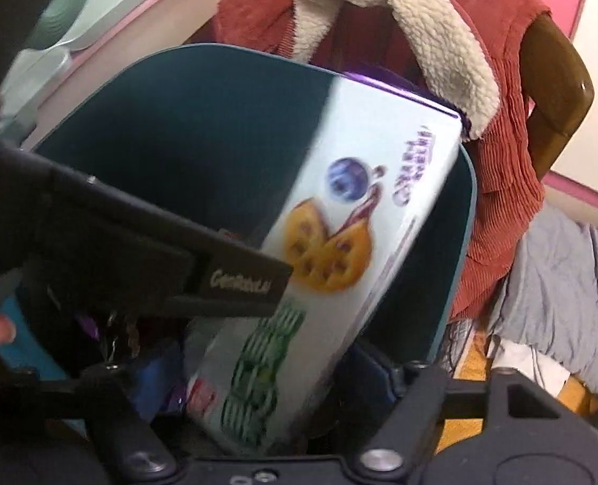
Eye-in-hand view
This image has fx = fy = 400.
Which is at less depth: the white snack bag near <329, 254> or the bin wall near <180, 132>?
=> white snack bag
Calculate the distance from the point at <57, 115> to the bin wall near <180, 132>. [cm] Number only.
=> 9.4
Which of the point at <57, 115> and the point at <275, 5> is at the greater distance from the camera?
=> point at <275, 5>
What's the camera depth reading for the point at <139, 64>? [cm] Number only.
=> 22.0
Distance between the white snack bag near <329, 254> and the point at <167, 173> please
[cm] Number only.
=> 18.9
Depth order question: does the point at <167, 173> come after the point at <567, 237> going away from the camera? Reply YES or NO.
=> NO
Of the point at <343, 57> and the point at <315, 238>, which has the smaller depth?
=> point at <315, 238>
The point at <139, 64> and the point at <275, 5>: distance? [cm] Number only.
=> 25.8
